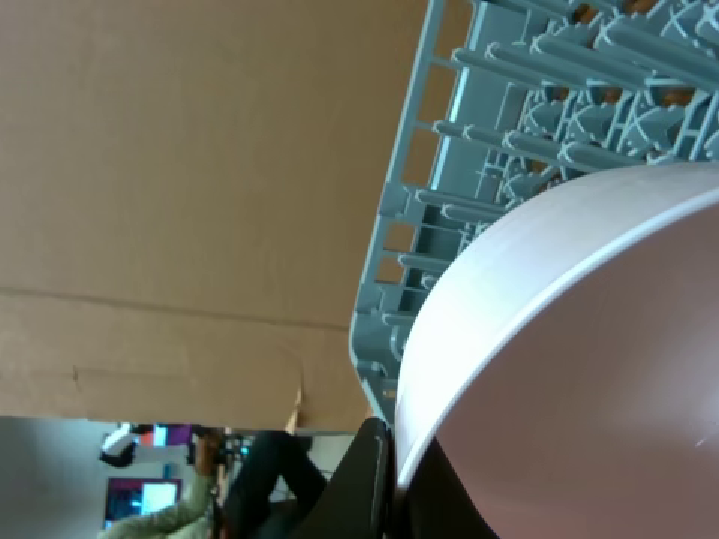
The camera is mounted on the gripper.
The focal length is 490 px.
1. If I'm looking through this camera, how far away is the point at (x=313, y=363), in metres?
0.581
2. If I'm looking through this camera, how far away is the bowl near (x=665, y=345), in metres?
0.139
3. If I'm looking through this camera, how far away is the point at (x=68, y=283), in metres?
0.485
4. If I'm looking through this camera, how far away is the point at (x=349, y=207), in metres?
0.519
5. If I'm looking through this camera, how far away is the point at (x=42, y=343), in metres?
0.501
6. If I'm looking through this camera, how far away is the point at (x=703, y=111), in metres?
0.241
